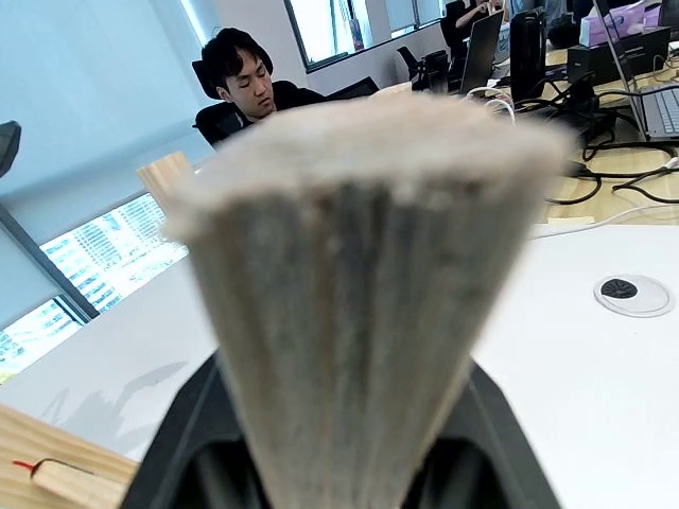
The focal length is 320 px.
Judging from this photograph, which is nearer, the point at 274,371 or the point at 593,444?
the point at 274,371

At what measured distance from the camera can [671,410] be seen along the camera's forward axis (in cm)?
20.9

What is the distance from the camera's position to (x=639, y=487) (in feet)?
0.60

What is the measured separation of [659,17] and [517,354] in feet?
3.76

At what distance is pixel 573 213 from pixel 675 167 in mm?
171

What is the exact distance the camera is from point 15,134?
203mm

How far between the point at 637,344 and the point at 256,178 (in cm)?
33.2

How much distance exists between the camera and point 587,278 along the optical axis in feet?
1.06

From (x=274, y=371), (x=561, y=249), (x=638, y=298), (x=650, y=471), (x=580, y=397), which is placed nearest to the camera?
(x=274, y=371)

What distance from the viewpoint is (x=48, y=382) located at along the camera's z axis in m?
0.46

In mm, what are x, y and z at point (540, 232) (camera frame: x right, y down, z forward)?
(250, -51, 400)

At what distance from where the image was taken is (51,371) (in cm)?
48.5

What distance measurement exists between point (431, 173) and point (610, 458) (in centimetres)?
25.8

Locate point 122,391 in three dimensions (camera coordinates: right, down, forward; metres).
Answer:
(-0.267, 0.145, 0.398)

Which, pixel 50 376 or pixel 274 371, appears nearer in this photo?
pixel 274 371

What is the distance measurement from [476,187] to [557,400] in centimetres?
26.6

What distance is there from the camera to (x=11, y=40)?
3.576ft

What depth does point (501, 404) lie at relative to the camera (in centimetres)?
6.2

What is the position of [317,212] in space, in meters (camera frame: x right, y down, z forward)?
(-0.003, -0.008, 0.043)

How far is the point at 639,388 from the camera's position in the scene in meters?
0.23

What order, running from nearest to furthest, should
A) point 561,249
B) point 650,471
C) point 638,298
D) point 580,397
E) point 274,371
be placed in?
1. point 274,371
2. point 650,471
3. point 580,397
4. point 638,298
5. point 561,249

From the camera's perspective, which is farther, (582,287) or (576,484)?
(582,287)

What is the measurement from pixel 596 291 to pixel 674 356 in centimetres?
8.4
